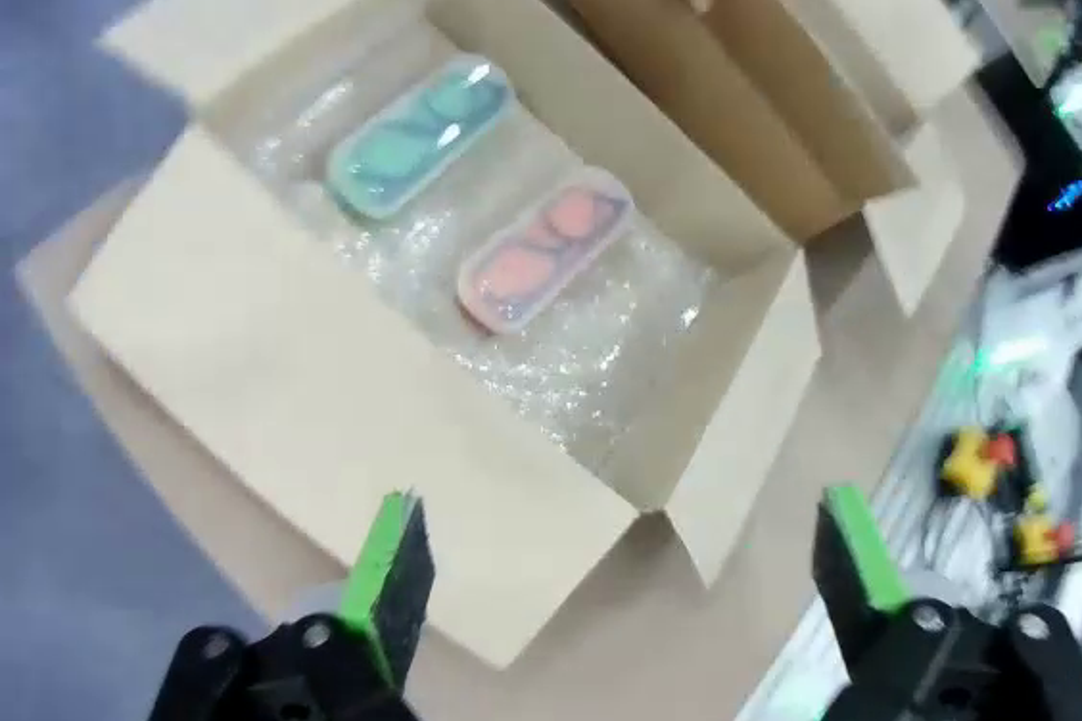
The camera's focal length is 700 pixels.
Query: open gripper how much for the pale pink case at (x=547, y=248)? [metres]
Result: 0.064 m
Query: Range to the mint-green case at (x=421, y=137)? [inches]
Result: 18.9 in
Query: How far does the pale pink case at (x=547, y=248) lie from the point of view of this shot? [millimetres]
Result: 533 mm
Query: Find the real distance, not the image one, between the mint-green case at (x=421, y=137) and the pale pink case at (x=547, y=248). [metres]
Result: 0.129 m
